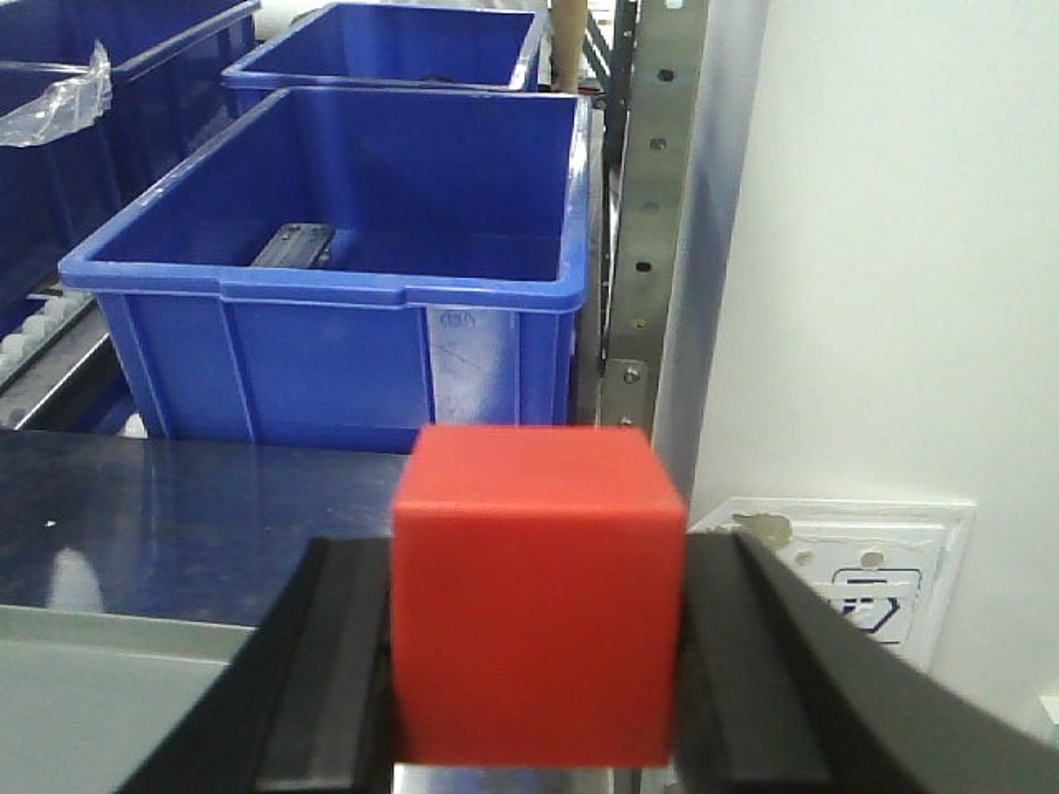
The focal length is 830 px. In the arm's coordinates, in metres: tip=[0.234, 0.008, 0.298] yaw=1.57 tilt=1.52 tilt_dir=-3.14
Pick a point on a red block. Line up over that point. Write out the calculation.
Red block: at (538, 563)
Spot straight below the gripper: (525, 575)
Offset right in the picture ~ 0.001 m
Offset up in the picture ~ -0.025 m
Picture right, in the arm's axes = (cos(yaw), sin(yaw)) = (cos(1.57), sin(1.57)) = (0.001, 1.000)
Picture up, in the arm's axes = (-sin(yaw), cos(yaw)) = (-1.000, 0.001)
Move = offset right * picture right + offset up * picture up = 0.001 * (0.001, 1.000) + (-0.025) * (-1.000, 0.001) = (0.025, 0.001) m
New position = tip + move = (0.234, 0.008) + (0.025, 0.001) = (0.259, 0.009) m
Distance to move = sqrt(0.025**2 + 0.001**2) = 0.025 m
Already lined up (within 0.02 m)? 0.025 >= 0.02, so no
